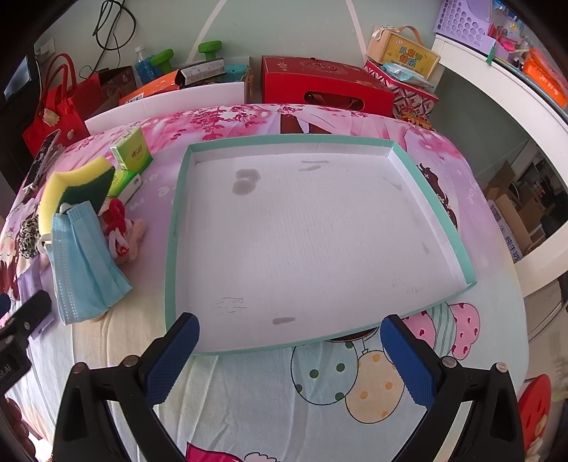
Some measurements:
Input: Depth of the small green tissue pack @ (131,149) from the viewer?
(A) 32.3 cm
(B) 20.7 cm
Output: B
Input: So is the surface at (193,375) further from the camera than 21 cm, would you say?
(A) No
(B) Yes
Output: A
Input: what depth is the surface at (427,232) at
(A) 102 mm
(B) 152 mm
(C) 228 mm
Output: C
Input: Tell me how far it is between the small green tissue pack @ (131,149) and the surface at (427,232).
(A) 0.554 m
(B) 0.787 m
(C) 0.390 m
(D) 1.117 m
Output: C
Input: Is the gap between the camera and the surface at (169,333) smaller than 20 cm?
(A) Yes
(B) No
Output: A
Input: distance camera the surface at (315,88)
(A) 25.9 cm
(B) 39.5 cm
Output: B
